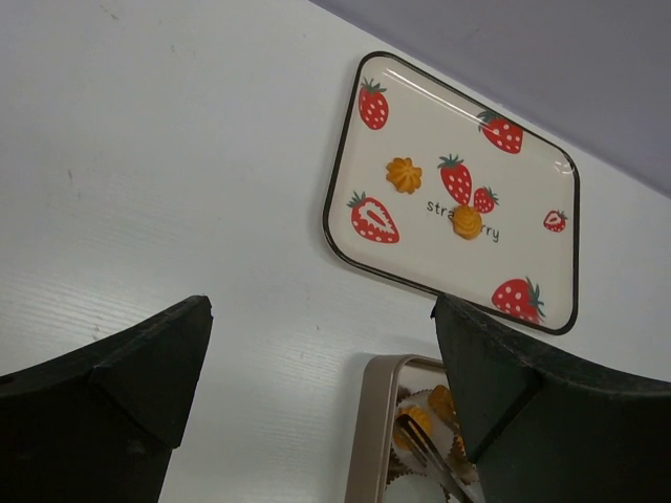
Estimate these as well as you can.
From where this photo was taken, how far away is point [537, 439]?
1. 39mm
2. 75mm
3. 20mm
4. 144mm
2.
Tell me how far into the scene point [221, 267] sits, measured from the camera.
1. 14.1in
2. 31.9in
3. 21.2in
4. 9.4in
1.
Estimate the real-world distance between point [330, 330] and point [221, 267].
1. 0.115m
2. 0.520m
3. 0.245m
1.
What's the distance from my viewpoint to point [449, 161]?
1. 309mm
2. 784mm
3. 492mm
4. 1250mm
3.
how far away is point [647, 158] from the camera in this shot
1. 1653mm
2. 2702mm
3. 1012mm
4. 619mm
4.
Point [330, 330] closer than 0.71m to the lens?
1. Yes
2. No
1.
